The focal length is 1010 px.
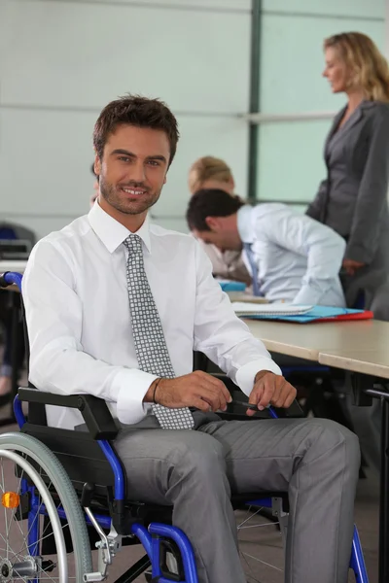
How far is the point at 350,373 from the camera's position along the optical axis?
8.06 ft

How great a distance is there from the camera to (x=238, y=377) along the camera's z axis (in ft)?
6.72

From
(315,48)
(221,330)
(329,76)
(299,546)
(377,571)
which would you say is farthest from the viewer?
(315,48)

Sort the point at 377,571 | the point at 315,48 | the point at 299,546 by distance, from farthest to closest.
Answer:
the point at 315,48, the point at 377,571, the point at 299,546

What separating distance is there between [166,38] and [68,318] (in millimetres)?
5693

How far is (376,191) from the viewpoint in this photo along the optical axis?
451 cm

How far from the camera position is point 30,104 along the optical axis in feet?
23.2

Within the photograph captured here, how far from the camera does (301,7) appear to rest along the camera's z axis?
6.74 meters

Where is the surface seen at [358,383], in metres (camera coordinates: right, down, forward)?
(0.39, 0.22, 2.39)

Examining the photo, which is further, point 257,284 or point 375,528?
point 257,284

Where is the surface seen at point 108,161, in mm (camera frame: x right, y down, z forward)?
(-179, -269, 2090)

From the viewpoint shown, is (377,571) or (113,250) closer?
(113,250)

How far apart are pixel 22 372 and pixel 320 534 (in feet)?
14.6

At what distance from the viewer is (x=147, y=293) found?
80.2 inches

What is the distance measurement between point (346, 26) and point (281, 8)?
3.12 ft

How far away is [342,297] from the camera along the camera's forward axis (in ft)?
12.4

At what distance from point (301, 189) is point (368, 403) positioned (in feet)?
14.5

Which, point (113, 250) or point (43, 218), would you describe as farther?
point (43, 218)

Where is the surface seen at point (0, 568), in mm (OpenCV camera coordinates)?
(-378, 541, 1964)

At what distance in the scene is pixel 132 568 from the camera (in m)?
1.96

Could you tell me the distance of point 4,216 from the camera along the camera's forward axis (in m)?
7.11

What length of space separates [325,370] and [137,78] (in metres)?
4.16

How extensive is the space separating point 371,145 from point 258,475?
2802 millimetres
